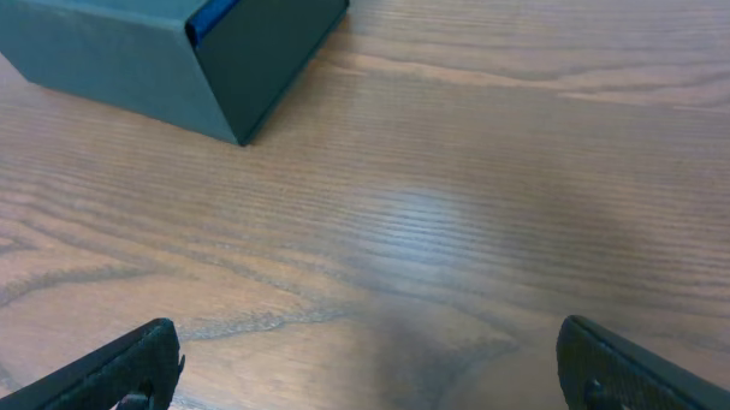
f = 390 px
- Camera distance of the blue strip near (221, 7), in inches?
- 8.1 in
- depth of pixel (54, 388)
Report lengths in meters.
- 0.061 m
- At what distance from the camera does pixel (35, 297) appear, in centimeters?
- 21.1 cm
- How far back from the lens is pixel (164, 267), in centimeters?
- 21.8 cm
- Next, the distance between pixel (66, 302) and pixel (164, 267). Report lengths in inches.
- 2.1 in
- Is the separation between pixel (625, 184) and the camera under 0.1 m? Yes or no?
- no
